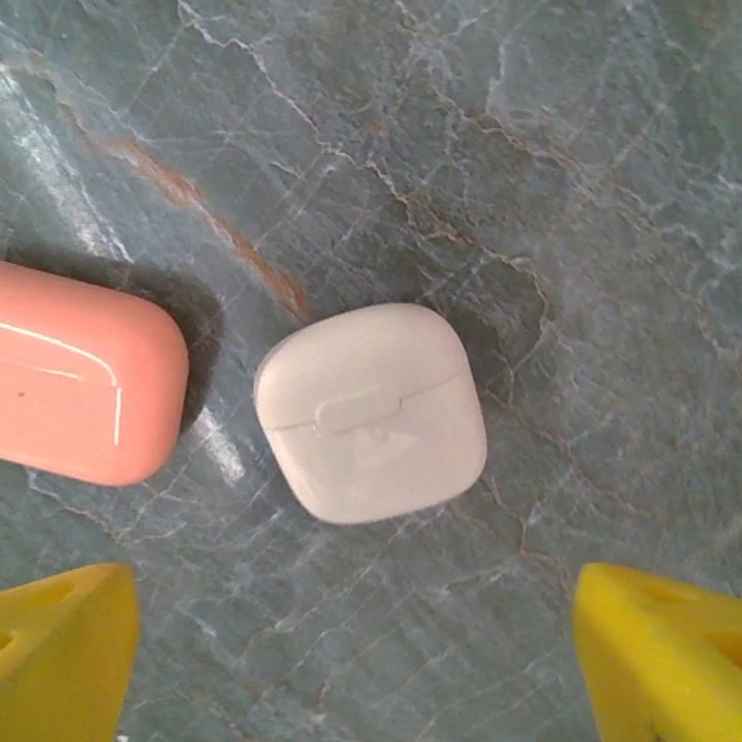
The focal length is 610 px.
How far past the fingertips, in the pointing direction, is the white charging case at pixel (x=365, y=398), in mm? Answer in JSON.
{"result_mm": 38}
